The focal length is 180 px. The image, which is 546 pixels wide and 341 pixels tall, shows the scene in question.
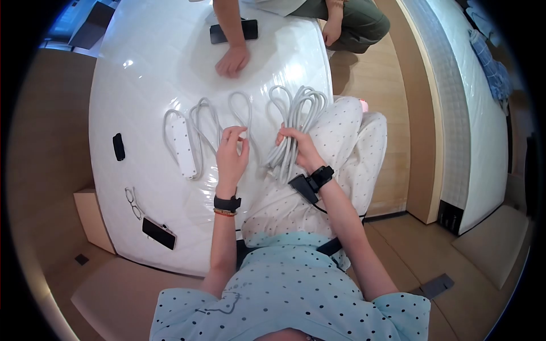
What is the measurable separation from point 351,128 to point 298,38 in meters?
0.328

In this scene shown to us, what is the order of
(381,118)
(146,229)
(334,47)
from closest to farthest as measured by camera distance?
1. (381,118)
2. (146,229)
3. (334,47)

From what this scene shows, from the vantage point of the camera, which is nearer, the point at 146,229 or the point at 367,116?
the point at 367,116

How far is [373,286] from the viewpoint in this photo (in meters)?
0.213

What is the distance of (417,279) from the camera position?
421 mm

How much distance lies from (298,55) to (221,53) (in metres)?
0.233

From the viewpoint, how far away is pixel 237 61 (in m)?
0.415

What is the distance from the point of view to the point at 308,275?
0.229 metres

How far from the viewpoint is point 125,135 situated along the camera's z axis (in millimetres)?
512

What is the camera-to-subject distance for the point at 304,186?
389 mm

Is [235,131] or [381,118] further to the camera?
[381,118]

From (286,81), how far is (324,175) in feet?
0.918

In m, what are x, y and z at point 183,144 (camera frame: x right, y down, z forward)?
(-0.257, -0.094, 0.456)

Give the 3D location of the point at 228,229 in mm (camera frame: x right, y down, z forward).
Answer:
(-95, 115, 363)

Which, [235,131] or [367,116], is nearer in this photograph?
[235,131]

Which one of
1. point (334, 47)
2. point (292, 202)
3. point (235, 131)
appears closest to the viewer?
point (235, 131)

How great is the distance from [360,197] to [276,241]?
0.819 ft

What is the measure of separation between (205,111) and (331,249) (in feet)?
1.619

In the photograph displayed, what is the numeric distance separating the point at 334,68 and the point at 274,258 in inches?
39.20

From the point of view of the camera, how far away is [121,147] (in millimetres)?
513

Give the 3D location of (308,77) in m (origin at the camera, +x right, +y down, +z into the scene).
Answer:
(0.102, -0.285, 0.433)

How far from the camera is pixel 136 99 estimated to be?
48.1 centimetres

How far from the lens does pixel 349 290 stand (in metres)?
0.204
